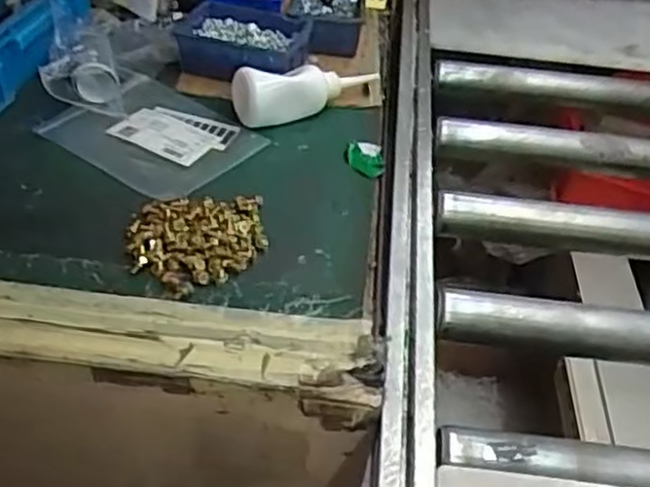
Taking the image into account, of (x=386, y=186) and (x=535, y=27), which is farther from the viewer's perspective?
(x=535, y=27)

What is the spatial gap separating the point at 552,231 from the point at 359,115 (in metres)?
0.25

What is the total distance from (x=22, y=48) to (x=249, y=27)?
0.863 ft

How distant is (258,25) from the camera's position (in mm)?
887

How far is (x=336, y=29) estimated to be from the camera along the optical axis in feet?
2.96

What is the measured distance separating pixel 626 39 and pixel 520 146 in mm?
330

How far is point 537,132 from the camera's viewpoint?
2.872ft

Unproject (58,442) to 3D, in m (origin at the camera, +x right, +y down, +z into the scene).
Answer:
(-0.225, 0.168, 0.604)

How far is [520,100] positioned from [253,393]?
2.134 feet

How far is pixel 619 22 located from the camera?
3.623 feet

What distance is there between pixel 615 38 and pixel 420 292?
0.64 m

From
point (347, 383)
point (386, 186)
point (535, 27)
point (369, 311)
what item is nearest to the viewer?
point (347, 383)

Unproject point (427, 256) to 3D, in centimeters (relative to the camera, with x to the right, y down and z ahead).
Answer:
(9.8, 1.3, 68.8)

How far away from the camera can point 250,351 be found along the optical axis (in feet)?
1.79

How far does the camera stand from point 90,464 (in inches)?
24.26

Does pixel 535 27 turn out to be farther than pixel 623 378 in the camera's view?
Yes

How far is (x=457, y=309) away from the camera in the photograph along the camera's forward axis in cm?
65.0

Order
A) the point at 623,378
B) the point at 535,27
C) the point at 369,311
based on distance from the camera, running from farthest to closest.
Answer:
1. the point at 535,27
2. the point at 623,378
3. the point at 369,311

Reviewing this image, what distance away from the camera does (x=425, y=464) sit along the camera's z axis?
1.640ft

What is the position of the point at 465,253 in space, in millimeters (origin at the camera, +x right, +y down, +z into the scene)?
(282, 21, 1442)

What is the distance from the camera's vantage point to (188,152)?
748 mm

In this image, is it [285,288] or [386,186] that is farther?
[386,186]

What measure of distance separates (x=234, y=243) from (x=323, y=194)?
0.421 ft
